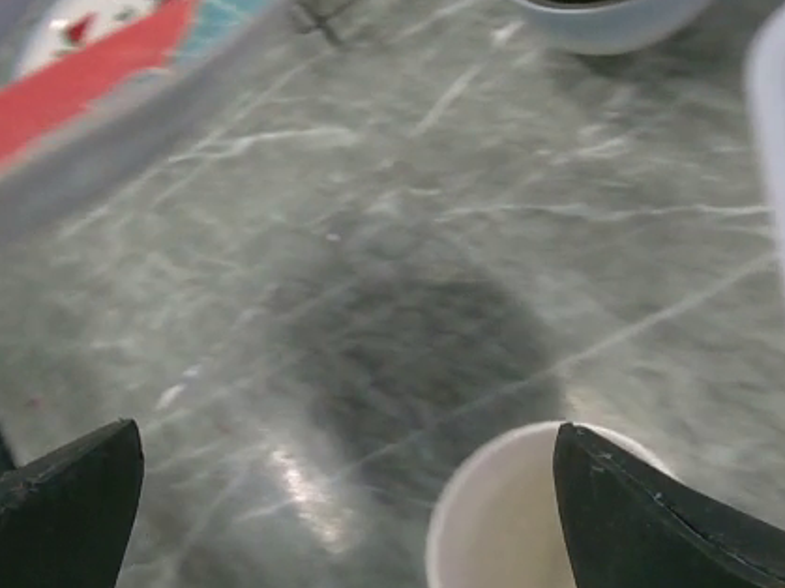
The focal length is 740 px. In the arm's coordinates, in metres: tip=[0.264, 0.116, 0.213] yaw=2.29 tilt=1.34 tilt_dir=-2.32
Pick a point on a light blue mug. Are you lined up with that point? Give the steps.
Light blue mug: pixel (499, 570)
Spot straight below the gripper: (533, 560)
Gap right in the picture ~ -0.008 m
Gap up in the picture ~ -0.006 m
Picture right, in the arm's axes = (cos(yaw), sin(yaw)) = (cos(2.29), sin(2.29)) = (-0.659, 0.752)
Picture up, in the arm's axes = (-sin(yaw), cos(yaw)) = (-0.752, -0.659)
Move = gap right * picture right + gap up * picture up = -0.008 * (-0.659, 0.752) + (-0.006) * (-0.752, -0.659) = (0.010, -0.002) m
New position = tip + move = (0.264, 0.116) + (0.010, -0.002) = (0.274, 0.114) m
Length of the move = sqrt(0.010**2 + (-0.002)**2) = 0.010 m
Lined up (within 0.02 m)? 0.010 < 0.02, so yes
